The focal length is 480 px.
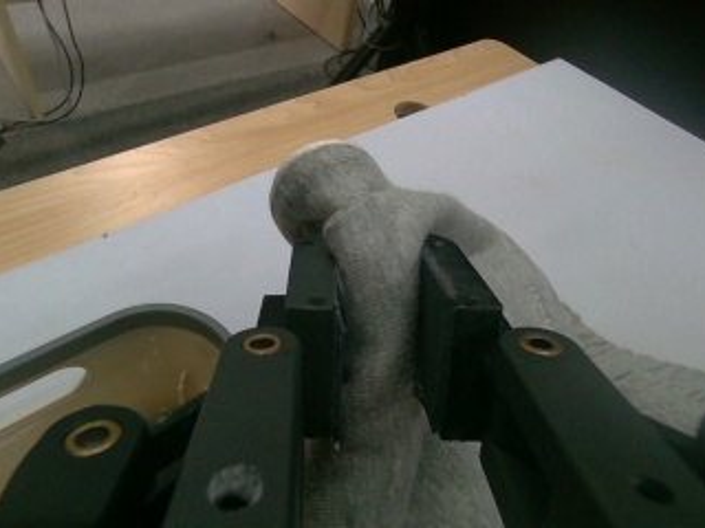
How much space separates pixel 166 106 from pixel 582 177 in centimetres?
141.4

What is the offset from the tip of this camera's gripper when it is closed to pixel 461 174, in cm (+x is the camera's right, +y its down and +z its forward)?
(9.7, -8.4, 33.5)

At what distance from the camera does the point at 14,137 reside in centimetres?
134.2

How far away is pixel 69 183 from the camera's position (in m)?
0.38

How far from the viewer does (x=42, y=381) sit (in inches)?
10.14

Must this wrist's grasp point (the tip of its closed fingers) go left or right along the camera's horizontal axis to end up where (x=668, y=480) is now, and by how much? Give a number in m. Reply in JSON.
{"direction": "right", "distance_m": 0.029}

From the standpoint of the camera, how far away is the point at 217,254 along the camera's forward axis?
33.9cm

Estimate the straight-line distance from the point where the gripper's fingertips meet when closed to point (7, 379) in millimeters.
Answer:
156

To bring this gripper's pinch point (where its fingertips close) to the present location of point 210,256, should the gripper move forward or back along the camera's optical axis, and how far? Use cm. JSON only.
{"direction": "forward", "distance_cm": 22.4}

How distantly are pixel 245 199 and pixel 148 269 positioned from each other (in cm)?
9.7

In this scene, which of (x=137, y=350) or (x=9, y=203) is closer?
(x=137, y=350)

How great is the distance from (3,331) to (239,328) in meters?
0.14

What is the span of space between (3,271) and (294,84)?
1561mm

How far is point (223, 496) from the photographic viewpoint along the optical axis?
0.05 metres

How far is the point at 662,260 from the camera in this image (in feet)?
1.38

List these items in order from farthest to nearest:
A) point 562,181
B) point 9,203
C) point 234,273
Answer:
point 562,181, point 9,203, point 234,273

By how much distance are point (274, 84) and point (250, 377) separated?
5.892 ft

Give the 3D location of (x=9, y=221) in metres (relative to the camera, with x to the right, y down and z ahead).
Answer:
(-0.261, -0.033, 0.347)

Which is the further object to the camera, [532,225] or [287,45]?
[287,45]

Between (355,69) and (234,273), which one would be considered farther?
(355,69)

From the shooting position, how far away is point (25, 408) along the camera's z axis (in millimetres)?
246

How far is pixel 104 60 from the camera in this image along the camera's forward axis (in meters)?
1.64

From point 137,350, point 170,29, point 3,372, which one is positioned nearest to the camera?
point 3,372

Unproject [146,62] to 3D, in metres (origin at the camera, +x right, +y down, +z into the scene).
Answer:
(-0.743, -0.727, 1.672)

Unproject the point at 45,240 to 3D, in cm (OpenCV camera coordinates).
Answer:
(-23.0, -1.7, 34.2)

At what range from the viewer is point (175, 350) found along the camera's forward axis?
218 mm

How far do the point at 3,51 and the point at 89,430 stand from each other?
183.6cm
